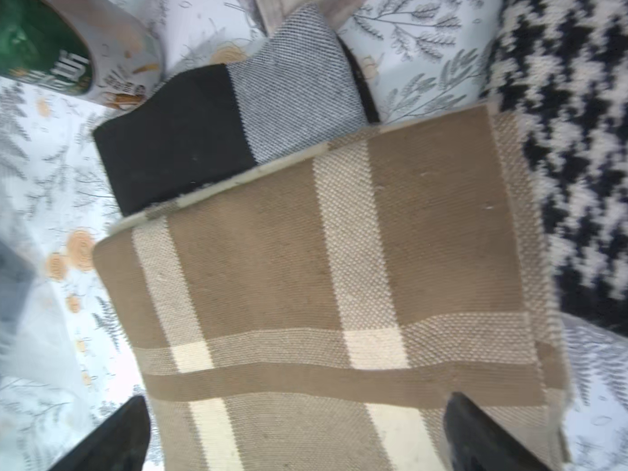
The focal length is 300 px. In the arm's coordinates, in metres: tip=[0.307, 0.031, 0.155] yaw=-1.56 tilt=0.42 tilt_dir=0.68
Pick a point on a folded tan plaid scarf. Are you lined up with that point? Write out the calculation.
Folded tan plaid scarf: pixel (324, 293)
Where the gripper would land: (331, 314)
Offset right in the picture ≈ -0.004 m
Offset up in the picture ≈ 0.011 m
Picture right, in the arm's axes = (cos(yaw), sin(yaw)) = (cos(-1.56), sin(-1.56)) = (0.011, -1.000)
Picture up, in the arm's axes = (-sin(yaw), cos(yaw)) = (1.000, 0.011)
Move = offset right * picture right + offset up * picture up = -0.004 * (0.011, -1.000) + 0.011 * (1.000, 0.011) = (0.011, 0.004) m
Target = tip + move = (0.307, 0.031) + (0.011, 0.004) = (0.318, 0.035) m
Distance to move = sqrt(0.011^2 + 0.004^2) = 0.012 m
Lined up (within 0.02 m)? 0.012 < 0.02, so yes
